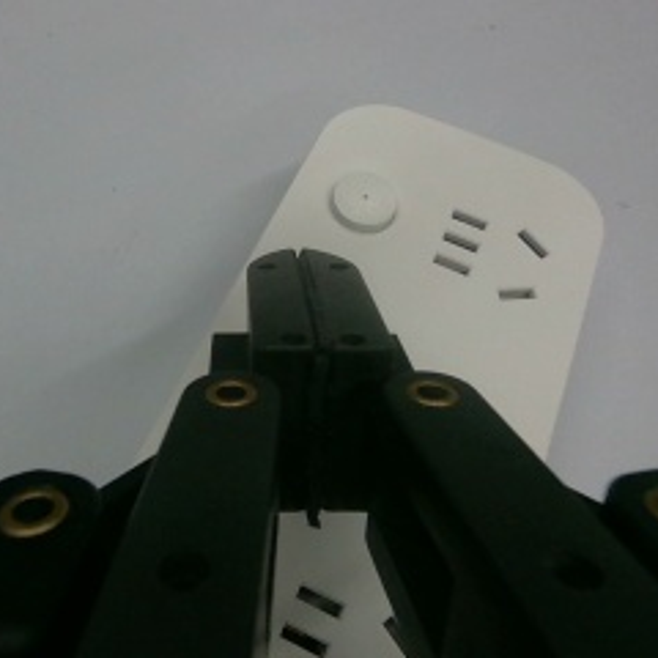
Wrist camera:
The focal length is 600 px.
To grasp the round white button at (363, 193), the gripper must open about 14 mm.
